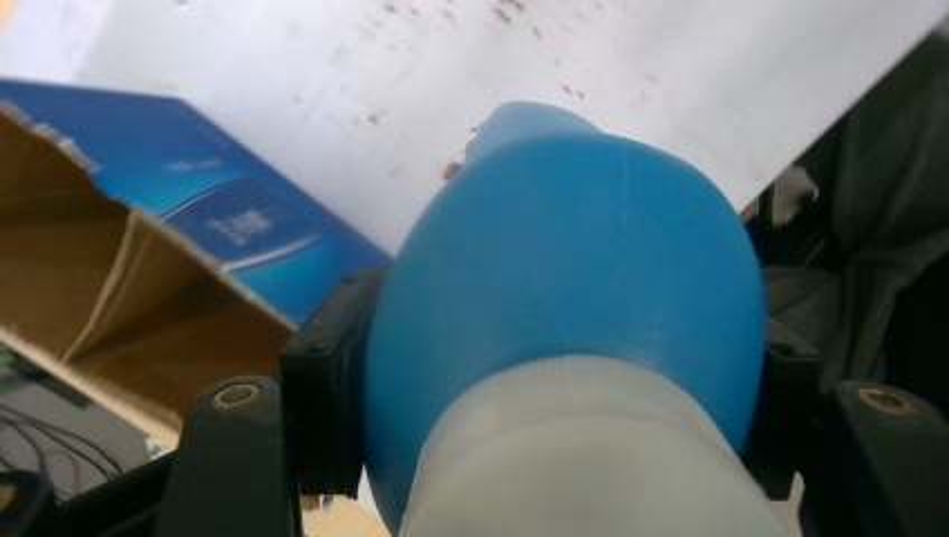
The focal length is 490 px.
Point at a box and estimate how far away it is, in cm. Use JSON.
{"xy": [189, 238], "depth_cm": 23.1}
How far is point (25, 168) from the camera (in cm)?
28.7
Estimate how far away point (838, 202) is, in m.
0.47
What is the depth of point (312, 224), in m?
0.34
